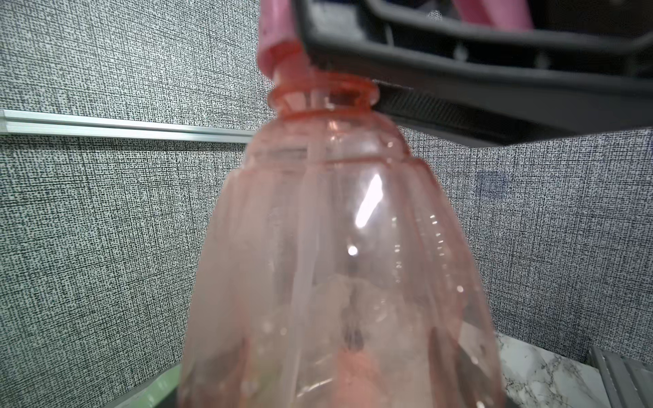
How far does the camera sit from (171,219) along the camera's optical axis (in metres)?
0.486

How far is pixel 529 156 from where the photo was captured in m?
0.521

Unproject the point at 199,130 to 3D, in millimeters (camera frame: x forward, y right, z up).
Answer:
(490, -284, 154)

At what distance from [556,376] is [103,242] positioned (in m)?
0.891

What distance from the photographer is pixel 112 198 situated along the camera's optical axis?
1.342 ft

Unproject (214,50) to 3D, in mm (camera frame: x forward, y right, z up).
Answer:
(510, -262, 330)

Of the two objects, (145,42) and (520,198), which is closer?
(145,42)

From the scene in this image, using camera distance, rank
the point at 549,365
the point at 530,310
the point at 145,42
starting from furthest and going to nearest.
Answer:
1. the point at 530,310
2. the point at 549,365
3. the point at 145,42

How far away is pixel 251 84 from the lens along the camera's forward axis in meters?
0.590

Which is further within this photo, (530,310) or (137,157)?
(530,310)

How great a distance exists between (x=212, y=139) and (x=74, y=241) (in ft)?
0.944

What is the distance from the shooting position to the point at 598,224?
18.48 inches

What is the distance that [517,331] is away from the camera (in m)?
0.586

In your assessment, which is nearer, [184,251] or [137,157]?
[137,157]

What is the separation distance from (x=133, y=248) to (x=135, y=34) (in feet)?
1.208

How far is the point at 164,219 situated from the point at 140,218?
4.0cm

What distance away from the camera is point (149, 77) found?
0.428 metres

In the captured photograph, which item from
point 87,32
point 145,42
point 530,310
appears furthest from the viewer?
point 530,310

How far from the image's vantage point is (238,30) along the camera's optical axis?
0.545 metres

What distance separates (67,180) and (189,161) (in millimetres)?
183

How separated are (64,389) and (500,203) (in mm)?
950

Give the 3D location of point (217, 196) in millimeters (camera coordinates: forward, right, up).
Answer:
(557, -280, 25)

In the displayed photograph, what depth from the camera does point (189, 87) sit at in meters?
0.481
